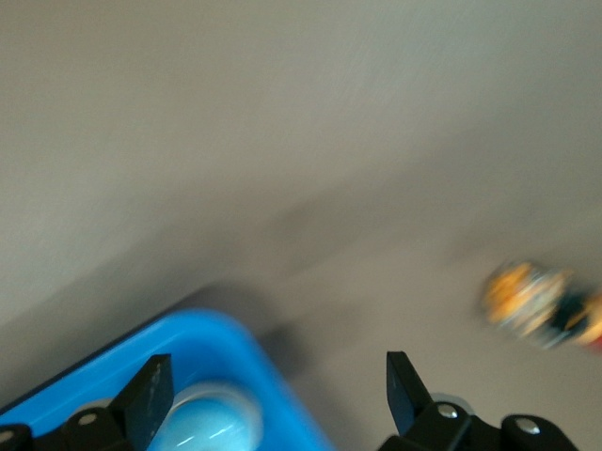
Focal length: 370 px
estimated depth of the point at (546, 362): 10.2 in
the point at (211, 176) to the point at (164, 367) dist: 4.5 in
the point at (164, 367) depth from viewpoint: 5.5 in
the point at (315, 254) / the point at (249, 150) distance: 3.0 in
distance from camera to the point at (211, 176): 8.5 in
real distance the point at (546, 362) to the point at (79, 278): 12.7 in
camera-to-point at (315, 254) distance: 9.1 in
